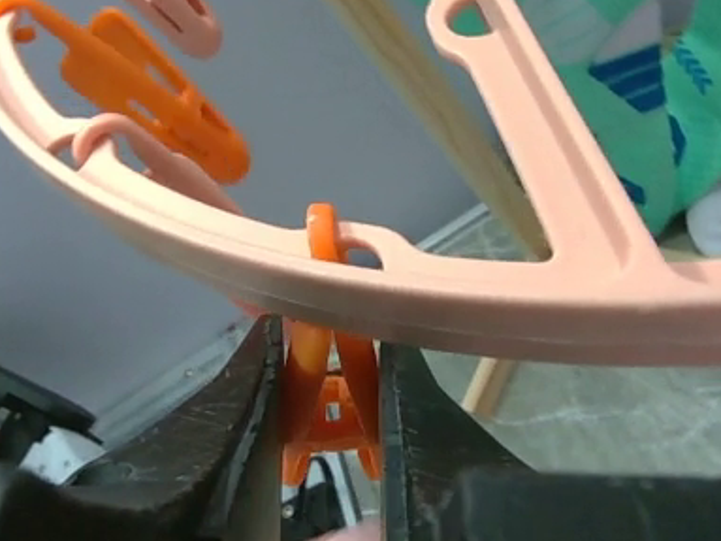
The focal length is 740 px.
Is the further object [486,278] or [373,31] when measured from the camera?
[373,31]

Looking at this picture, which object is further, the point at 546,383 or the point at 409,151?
the point at 409,151

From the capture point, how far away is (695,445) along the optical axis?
0.459m

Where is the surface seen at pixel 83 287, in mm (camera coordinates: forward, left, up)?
(643, 241, -15)

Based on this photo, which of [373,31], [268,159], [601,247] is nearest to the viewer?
[601,247]

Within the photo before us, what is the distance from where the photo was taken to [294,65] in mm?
532

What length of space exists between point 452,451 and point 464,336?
1.6 cm

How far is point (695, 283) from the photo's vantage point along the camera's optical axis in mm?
80

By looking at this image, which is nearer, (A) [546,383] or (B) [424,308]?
(B) [424,308]

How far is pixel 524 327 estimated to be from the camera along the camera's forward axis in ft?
0.290

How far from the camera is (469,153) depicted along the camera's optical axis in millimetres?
451

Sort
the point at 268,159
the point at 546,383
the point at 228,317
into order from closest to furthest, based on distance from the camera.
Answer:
the point at 546,383 → the point at 268,159 → the point at 228,317

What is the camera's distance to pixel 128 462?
7.8 centimetres

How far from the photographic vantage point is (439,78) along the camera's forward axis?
0.415 metres

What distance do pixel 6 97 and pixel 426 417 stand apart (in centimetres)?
9.0

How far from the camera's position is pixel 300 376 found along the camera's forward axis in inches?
4.93

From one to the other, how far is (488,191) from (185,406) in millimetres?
407

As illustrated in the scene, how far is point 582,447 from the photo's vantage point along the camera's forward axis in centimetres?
49.6

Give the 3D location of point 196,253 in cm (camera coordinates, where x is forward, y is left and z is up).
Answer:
(10.0, 2.2, 0.2)

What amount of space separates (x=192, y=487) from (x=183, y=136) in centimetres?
10.3

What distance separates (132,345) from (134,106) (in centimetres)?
59.4

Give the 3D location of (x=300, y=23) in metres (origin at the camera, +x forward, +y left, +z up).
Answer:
(0.509, 0.042, 0.172)

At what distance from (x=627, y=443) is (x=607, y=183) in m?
0.438
